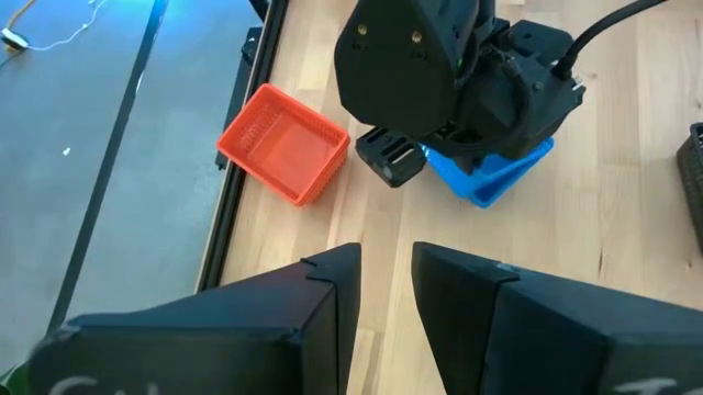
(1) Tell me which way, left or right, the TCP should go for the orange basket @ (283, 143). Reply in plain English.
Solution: Left, I think.
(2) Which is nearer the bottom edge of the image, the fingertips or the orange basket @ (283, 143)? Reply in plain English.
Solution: The fingertips are nearer the bottom of the image than the orange basket @ (283, 143).
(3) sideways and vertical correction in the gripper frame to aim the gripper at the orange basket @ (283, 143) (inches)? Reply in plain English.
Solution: Move the gripper 4.6 inches to the left and 1.8 inches down.
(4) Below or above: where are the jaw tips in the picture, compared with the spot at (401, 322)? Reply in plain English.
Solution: In the picture, the jaw tips are above the spot at (401, 322).
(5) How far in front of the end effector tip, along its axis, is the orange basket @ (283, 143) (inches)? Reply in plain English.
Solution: Around 17.0 inches to go.
